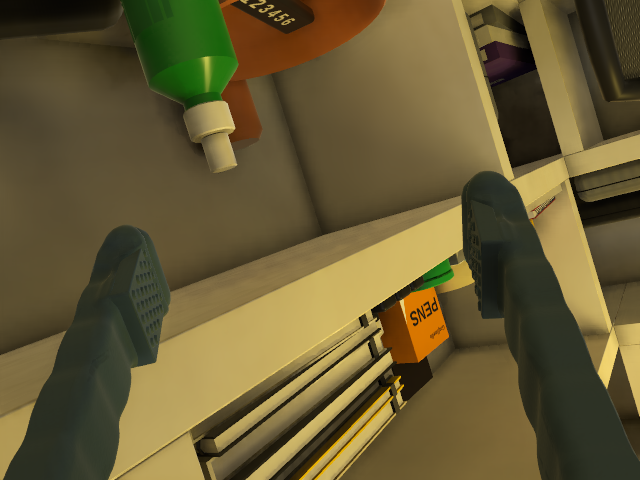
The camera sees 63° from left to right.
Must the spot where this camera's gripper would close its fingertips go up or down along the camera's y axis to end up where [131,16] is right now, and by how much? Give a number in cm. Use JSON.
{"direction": "up", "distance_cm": 14.2}

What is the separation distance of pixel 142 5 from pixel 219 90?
0.067m

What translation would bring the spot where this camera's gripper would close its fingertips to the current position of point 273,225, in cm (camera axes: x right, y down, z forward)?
(-6.2, -2.1, 56.4)

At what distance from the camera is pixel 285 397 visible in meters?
0.287

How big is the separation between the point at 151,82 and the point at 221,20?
61 millimetres

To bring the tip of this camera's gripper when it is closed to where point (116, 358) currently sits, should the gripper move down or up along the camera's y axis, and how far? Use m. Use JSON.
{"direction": "down", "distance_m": 0.029}

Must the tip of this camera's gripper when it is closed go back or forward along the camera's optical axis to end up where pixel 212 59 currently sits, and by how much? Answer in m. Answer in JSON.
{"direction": "forward", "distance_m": 0.152}

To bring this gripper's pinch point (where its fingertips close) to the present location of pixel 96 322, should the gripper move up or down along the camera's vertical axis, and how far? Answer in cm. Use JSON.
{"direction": "down", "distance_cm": 2.0}

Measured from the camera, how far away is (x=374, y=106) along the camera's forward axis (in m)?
0.727

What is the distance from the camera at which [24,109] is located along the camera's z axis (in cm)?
49.9

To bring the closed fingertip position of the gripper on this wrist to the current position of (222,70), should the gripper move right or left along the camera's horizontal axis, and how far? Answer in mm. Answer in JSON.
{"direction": "left", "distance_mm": 60}

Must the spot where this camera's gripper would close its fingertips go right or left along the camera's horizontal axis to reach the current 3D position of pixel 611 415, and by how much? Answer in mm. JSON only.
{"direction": "right", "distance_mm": 51}

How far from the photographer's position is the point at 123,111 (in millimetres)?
586

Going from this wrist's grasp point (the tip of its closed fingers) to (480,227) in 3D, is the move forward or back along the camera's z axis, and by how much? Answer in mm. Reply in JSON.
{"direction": "back", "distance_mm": 35}

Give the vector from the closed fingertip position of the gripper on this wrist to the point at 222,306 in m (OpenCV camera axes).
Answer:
(-0.048, 0.034, 0.098)

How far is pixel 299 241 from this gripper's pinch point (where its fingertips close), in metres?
0.602

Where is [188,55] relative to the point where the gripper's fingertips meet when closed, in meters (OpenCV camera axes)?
(-0.077, -0.115, 0.145)

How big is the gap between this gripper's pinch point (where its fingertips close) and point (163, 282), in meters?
0.051

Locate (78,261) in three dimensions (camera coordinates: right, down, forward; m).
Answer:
(-0.235, 0.021, 0.508)
